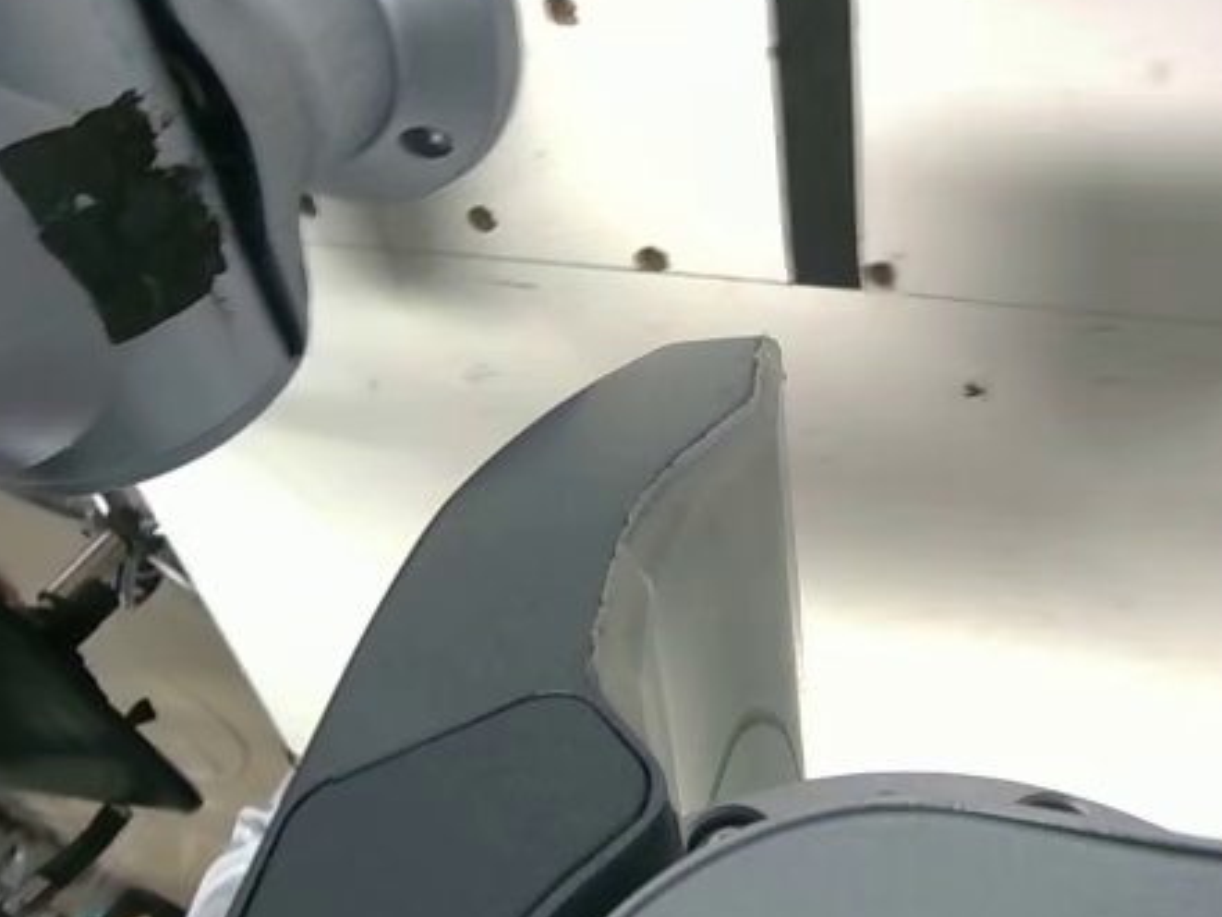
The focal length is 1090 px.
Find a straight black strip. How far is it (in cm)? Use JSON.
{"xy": [810, 198], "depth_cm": 27.6}
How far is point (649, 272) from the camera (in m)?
0.305
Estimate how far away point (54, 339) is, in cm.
19.2
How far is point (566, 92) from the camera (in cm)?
27.5
